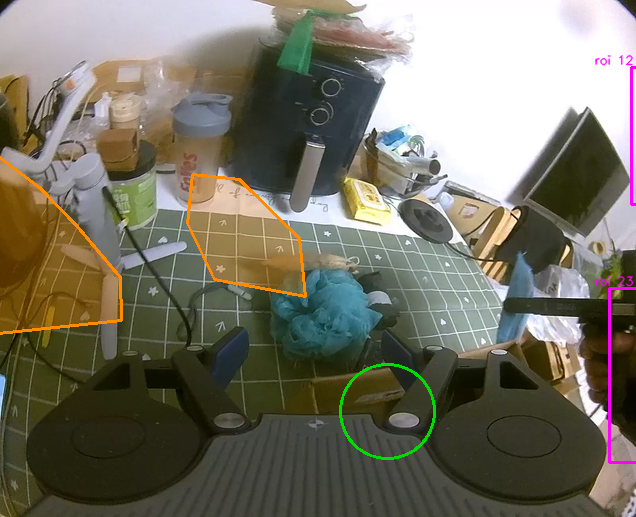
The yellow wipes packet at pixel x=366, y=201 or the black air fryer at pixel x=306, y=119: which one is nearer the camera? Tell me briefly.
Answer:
The nearer one is the black air fryer.
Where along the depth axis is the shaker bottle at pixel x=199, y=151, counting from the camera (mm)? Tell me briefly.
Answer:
Maybe 397 mm.
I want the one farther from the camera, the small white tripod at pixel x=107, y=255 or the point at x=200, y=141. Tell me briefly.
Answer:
It's the point at x=200, y=141.
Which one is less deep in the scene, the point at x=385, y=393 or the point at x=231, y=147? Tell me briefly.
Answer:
I'd say the point at x=385, y=393.
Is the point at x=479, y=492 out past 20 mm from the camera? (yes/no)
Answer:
Yes.
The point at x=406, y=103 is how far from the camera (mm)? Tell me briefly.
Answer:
Roughly 804 mm from the viewpoint.
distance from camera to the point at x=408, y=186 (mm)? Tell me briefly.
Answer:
659 mm.
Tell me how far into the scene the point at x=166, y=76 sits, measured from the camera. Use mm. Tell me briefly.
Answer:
I'd estimate 531 mm.
